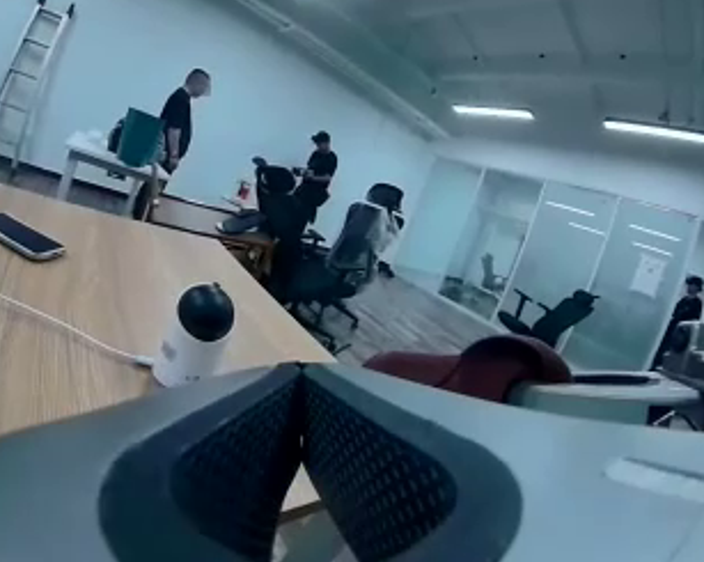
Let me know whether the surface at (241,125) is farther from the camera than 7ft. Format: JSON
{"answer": true}
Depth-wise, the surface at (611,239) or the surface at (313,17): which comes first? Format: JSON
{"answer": "surface at (313,17)"}
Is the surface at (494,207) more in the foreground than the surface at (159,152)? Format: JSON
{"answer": false}
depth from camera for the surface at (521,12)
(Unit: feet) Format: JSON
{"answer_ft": 10.1}
